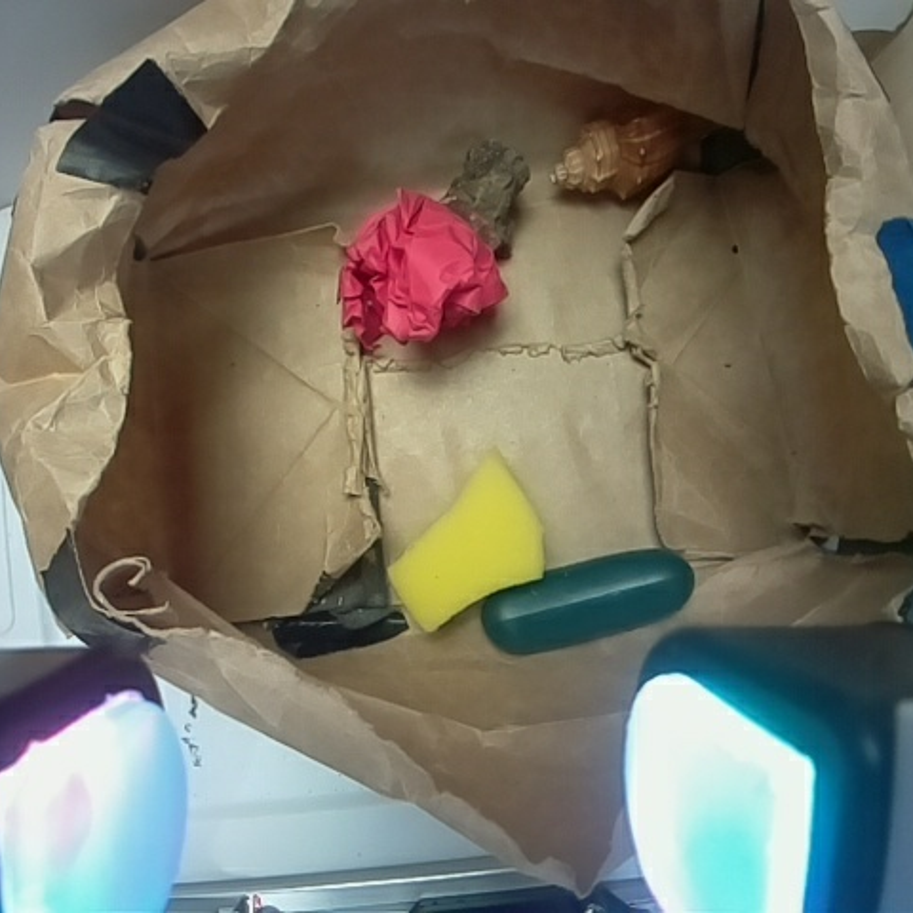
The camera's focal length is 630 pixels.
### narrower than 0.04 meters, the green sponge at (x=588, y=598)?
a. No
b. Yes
b. Yes

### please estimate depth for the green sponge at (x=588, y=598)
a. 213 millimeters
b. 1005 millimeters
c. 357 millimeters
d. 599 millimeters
a. 213 millimeters

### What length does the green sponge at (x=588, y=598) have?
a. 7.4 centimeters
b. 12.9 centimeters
a. 7.4 centimeters

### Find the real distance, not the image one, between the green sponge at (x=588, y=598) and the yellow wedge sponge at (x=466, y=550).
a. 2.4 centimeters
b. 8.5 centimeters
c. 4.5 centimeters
c. 4.5 centimeters

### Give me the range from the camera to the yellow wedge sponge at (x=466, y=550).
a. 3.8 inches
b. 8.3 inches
b. 8.3 inches

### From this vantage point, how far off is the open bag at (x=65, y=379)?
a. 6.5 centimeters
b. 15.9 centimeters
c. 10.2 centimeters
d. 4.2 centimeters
b. 15.9 centimeters

